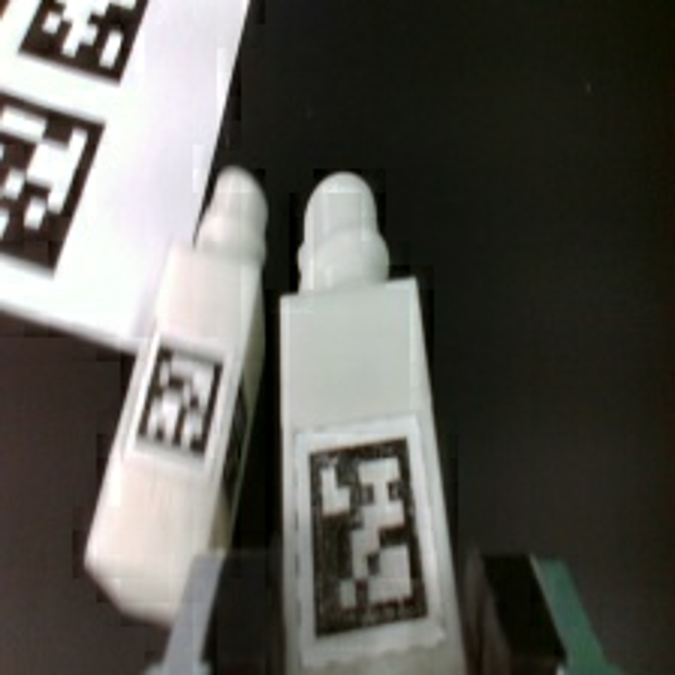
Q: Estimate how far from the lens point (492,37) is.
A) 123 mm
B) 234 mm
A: B
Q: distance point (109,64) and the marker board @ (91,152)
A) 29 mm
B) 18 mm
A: A
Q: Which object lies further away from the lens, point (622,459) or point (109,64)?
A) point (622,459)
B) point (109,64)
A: B
